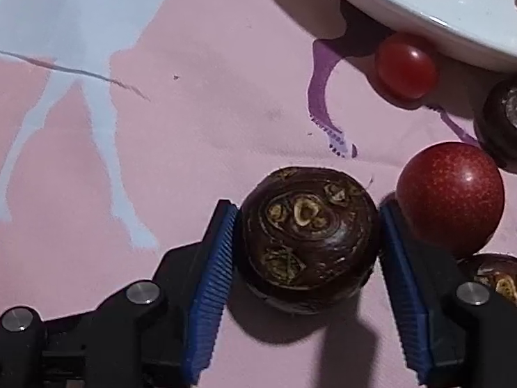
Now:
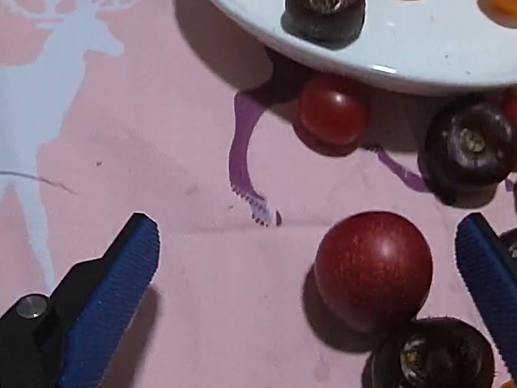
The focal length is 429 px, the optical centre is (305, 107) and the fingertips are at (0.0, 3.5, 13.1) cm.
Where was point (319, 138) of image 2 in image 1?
[391, 88]
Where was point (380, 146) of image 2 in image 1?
[442, 108]
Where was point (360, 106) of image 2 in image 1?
[432, 65]
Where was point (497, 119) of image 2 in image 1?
out of view
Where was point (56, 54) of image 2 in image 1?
out of view
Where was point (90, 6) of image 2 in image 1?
out of view
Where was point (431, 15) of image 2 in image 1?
[487, 10]
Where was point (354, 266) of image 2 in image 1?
[446, 181]
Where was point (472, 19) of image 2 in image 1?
out of view
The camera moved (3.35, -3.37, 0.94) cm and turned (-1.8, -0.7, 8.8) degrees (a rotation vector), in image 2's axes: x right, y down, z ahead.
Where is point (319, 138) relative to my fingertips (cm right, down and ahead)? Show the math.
In image 1: (391, 88)
Lens distortion: small
Corrected for the turn = (391, 88) rotated by (1.8, 0.7, -8.8) degrees = (392, 61)
Disparity in y = 61 - 138 = -77 px
Pixels from centre = 61 - 107 = -46 px
Depth = (focal length * move down - pixels from centre * move ahead) / disparity = (429 * (-3.37) - (-46) * 0.94) / (-77) = (-1445.73 - (-43.24)) / (-77) = -1402.49 / (-77) = 18.2 cm
Right of the camera = (x - centre x) * depth / focal length = (319 - 305) * 18.2 / 429 = 0.6 cm
Down from the camera = (y - centre y) * depth / focal length = (138 - 107) * 18.2 / 429 = 1.3 cm
Offset = (right, down, depth) - fingertips = (0.6, 1.3, 18.2) - (0.0, 3.5, 13.1) = (0.6, -2.2, 5.1) cm
Between the fingers? no
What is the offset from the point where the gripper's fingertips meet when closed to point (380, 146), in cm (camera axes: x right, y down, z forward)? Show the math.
In image 1: (442, 108)
Lens distortion: small
Corrected for the turn = (442, 108) rotated by (1.8, 0.7, -8.8) degrees = (445, 73)
Disparity in y = 73 - 146 = -73 px
Pixels from centre = 73 - 107 = -34 px
Depth = (focal length * move down - pixels from centre * move ahead) / disparity = (429 * (-3.37) - (-34) * 0.94) / (-73) = (-1445.73 - (-31.96)) / (-73) = -1413.77 / (-73) = 19.4 cm
Right of the camera = (x - centre x) * depth / focal length = (380 - 305) * 19.4 / 429 = 3.4 cm
Down from the camera = (y - centre y) * depth / focal length = (146 - 107) * 19.4 / 429 = 1.8 cm
Offset = (right, down, depth) - fingertips = (3.4, 1.8, 19.4) - (0.0, 3.5, 13.1) = (3.4, -1.7, 6.3) cm
Between the fingers? no
